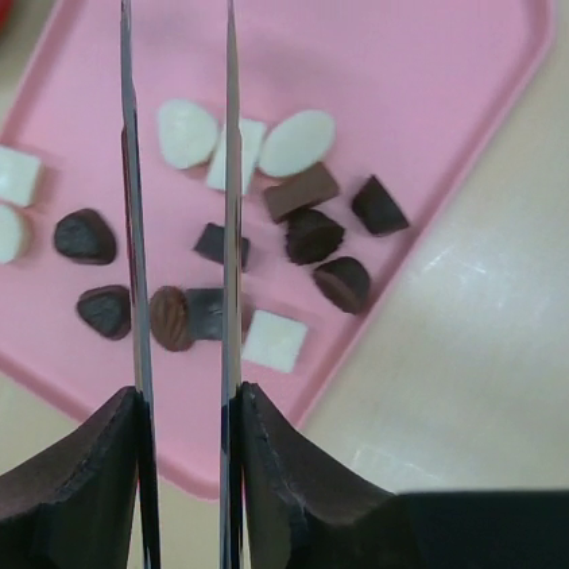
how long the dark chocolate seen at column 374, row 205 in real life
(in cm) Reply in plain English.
around 2.5 cm
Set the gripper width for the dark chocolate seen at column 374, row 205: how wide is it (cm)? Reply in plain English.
1.6 cm
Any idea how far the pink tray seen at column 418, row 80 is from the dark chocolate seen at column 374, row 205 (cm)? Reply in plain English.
Approximately 7.1 cm.
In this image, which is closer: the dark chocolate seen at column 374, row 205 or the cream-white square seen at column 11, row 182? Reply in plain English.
It's the dark chocolate.
